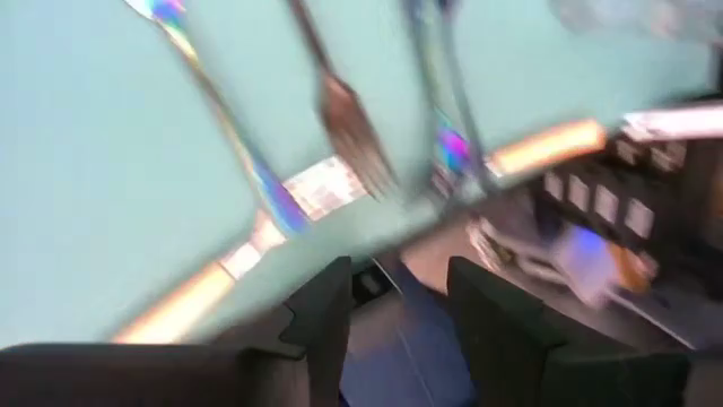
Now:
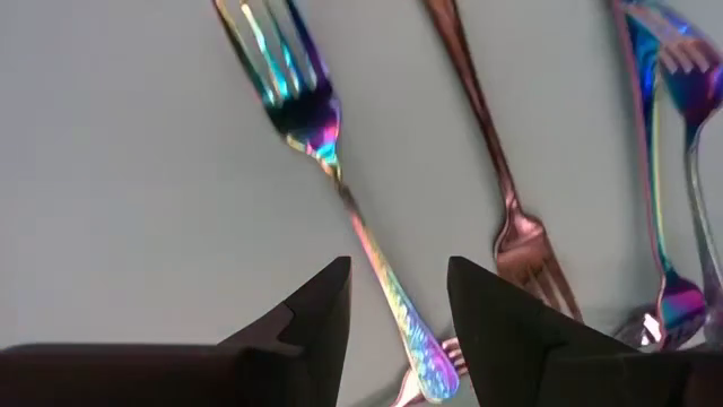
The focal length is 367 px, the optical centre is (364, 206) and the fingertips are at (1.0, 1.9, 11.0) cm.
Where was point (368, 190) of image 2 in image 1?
[220, 66]
